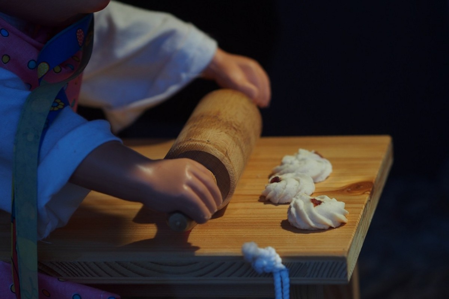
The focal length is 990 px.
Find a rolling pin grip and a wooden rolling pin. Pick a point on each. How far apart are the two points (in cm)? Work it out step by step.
Rolling pin grip: pixel (180, 222), depth ≈ 51.5 cm
Wooden rolling pin: pixel (217, 143), depth ≈ 56.4 cm
Offset across the image ≈ 4.6 cm
Depth offset = 56.4 - 51.5 = 4.9 cm
Total distance = √(offset across the image² + depth offset²) = √(4.6² + 4.9²) = 6.7 cm
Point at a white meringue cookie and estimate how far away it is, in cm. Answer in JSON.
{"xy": [305, 165], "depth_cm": 61.6}
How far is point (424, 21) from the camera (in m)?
0.910
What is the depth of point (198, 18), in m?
0.896
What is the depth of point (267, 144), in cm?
71.6
